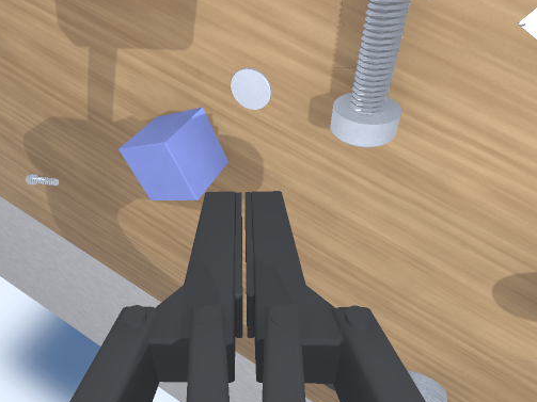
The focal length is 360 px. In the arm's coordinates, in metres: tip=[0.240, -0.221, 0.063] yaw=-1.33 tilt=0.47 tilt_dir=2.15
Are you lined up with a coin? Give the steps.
Coin: at (251, 89)
Going straight down, the gripper lands at: (328, 80)
Gap right in the picture ~ -0.042 m
Gap up in the picture ~ -0.013 m
Picture right, in the arm's axes = (cos(yaw), sin(yaw)) = (cos(-1.33), sin(-1.33)) = (0.238, -0.971)
Picture up, in the arm's axes = (-sin(yaw), cos(yaw)) = (0.971, 0.238)
Move = gap right * picture right + gap up * picture up = -0.042 * (0.238, -0.971) + (-0.013) * (0.971, 0.238) = (-0.023, 0.038) m
New position = tip + move = (0.240, -0.221) + (-0.023, 0.038) = (0.217, -0.183) m
Length of the move = sqrt((-0.023)**2 + 0.038**2) = 0.044 m
Lined up (within 0.02 m)? 0.044 >= 0.02, so no
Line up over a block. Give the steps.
Block: at (175, 156)
Going straight down, the gripper lands at: (328, 80)
Gap right in the picture ~ -0.074 m
Gap up in the picture ~ -0.045 m
Picture right, in the arm's axes = (cos(yaw), sin(yaw)) = (cos(-1.33), sin(-1.33)) = (0.238, -0.971)
Picture up, in the arm's axes = (-sin(yaw), cos(yaw)) = (0.971, 0.238)
Move = gap right * picture right + gap up * picture up = -0.074 * (0.238, -0.971) + (-0.045) * (0.971, 0.238) = (-0.061, 0.061) m
New position = tip + move = (0.240, -0.221) + (-0.061, 0.061) = (0.179, -0.160) m
Length of the move = sqrt((-0.061)**2 + 0.061**2) = 0.086 m
Lined up before the move (within 0.02 m)? 0.086 >= 0.02, so no
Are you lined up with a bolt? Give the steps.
Bolt: at (378, 57)
Going straight down, the gripper lands at: (328, 80)
Gap right in the picture ~ 0.023 m
Gap up in the picture ~ 0.025 m
Picture right, in the arm's axes = (cos(yaw), sin(yaw)) = (cos(-1.33), sin(-1.33)) = (0.238, -0.971)
Picture up, in the arm's axes = (-sin(yaw), cos(yaw)) = (0.971, 0.238)
Move = gap right * picture right + gap up * picture up = 0.023 * (0.238, -0.971) + 0.025 * (0.971, 0.238) = (0.030, -0.016) m
New position = tip + move = (0.240, -0.221) + (0.030, -0.016) = (0.270, -0.237) m
Length of the move = sqrt(0.030**2 + (-0.016)**2) = 0.034 m
Lined up (within 0.02 m)? 0.034 >= 0.02, so no
